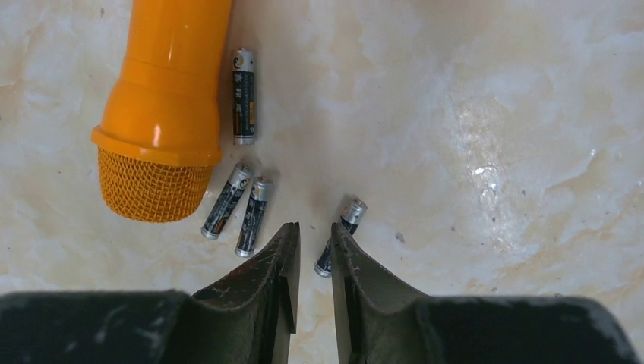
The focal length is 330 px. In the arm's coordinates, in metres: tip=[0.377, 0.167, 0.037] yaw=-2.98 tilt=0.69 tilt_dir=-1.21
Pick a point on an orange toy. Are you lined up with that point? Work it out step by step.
Orange toy: at (155, 136)
Where the gripper would land if lowered vertically: (319, 217)
Gap right in the image: about -0.053 m
Gap up in the image: about 0.042 m
Image right, in the arm's axes = (cos(yaw), sin(yaw)) = (cos(-2.98), sin(-2.98)) = (-0.987, -0.161)
Image up, in the arm's axes = (-sin(yaw), cos(yaw)) = (0.161, -0.987)
Move = gap right * image right + gap up * image up = -0.053 * (-0.987, -0.161) + 0.042 * (0.161, -0.987) = (0.059, -0.033) m
New position = tip + move = (0.377, 0.167) + (0.059, -0.033) = (0.436, 0.134) m
Length of the move = sqrt(0.059^2 + (-0.033)^2) = 0.068 m
Lined up (within 0.02 m)? 0.068 >= 0.02, so no
